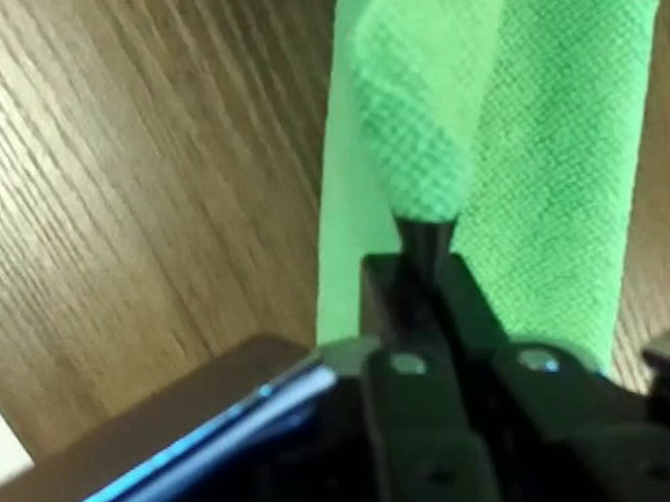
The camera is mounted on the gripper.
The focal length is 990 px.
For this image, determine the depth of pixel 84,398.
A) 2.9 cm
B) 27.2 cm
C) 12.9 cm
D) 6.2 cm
B

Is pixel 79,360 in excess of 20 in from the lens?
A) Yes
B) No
B

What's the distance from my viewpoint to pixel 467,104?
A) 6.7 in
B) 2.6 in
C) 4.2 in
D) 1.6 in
A

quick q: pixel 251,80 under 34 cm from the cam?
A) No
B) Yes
B

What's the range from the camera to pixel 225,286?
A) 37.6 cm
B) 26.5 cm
B

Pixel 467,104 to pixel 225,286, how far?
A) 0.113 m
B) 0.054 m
A

